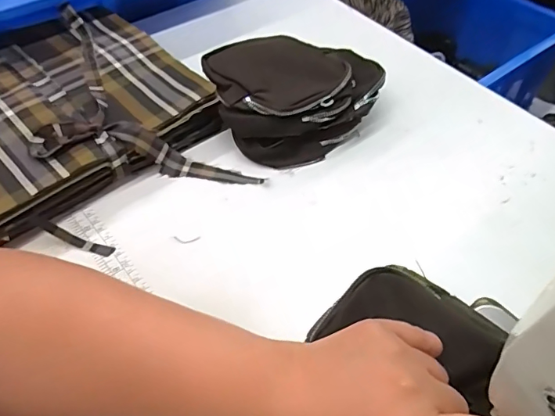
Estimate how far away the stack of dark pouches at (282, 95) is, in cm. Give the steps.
Edge pixels: (203, 71), (385, 73)
True size ~ 19.2 cm
Apparent size = sqrt((385 - 203)**2 + (73 - 71)**2) = 182 px
Focal length ~ 460 px
Depth = focal length * true size / apparent size = 460 * 19.2 / 182 = 48.5 cm
